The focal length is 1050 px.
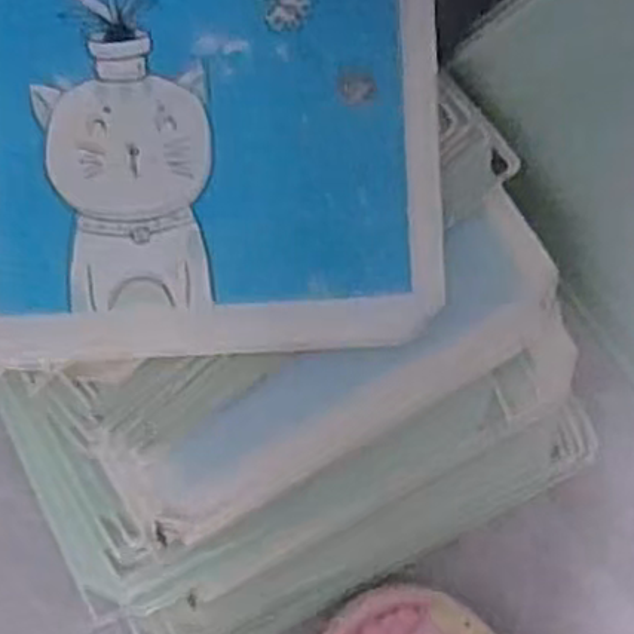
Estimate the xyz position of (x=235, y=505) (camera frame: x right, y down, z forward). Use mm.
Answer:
(-59, 137, 761)

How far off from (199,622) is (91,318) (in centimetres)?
25.3

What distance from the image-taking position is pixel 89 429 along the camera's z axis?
74.4 cm

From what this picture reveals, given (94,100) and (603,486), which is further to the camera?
(603,486)

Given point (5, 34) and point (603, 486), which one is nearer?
point (5, 34)

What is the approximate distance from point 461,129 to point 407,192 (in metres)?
0.059

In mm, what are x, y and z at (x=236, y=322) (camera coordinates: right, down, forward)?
(-56, 4, 737)

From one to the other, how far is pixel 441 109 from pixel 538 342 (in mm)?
187

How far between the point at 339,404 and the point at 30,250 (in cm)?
24.3

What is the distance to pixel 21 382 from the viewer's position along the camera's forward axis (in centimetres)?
73.5

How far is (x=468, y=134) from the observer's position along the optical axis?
0.753 meters

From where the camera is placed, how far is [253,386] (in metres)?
0.746

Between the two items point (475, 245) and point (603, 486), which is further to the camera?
point (603, 486)

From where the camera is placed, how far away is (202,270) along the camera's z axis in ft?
2.395

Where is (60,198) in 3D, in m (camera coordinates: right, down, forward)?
(-0.176, -0.082, 0.715)

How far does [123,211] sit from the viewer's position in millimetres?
721

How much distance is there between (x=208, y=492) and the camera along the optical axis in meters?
0.756

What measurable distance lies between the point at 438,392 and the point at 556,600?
233mm

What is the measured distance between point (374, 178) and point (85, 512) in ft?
1.056

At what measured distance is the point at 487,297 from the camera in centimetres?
76.3

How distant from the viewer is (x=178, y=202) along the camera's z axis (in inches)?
28.56
